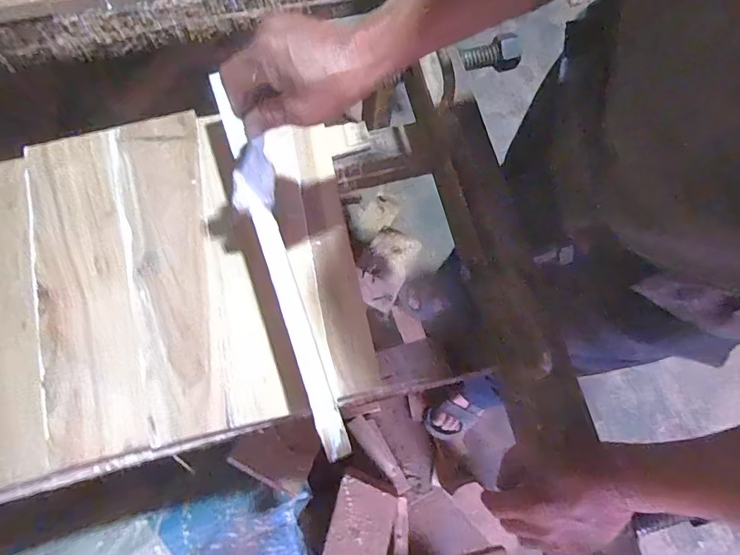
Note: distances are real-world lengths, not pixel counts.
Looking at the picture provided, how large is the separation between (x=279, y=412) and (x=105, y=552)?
1.883 feet

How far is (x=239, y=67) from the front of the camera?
13.83 inches

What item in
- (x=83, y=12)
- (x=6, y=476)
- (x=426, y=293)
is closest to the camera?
(x=6, y=476)

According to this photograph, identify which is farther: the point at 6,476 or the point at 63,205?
the point at 63,205

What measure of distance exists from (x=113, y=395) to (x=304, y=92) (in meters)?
0.390

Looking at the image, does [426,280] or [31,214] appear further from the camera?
[426,280]

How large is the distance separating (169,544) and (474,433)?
704 millimetres

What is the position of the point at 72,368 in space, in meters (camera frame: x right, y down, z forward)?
(-0.331, 0.102, 0.504)

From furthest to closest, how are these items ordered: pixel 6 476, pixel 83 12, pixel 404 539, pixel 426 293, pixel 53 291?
pixel 426 293
pixel 404 539
pixel 83 12
pixel 53 291
pixel 6 476

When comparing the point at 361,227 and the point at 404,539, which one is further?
the point at 361,227

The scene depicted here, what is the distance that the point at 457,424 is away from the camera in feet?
3.621

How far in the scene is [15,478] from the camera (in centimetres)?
46.7

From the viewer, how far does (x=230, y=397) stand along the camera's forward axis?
510 mm

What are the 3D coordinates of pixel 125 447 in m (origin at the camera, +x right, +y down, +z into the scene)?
(-0.265, 0.184, 0.491)

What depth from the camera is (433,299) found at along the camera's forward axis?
122.4 cm

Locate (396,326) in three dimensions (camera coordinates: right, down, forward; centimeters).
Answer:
(6.9, 12.7, 117.8)

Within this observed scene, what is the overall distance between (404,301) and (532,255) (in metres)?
0.654

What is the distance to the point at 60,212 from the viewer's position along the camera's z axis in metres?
0.555

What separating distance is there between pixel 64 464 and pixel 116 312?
167mm

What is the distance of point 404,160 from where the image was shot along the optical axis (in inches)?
26.38

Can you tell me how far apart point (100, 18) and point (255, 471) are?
88.4cm

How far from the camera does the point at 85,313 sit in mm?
524

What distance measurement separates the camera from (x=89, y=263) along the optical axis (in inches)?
21.35
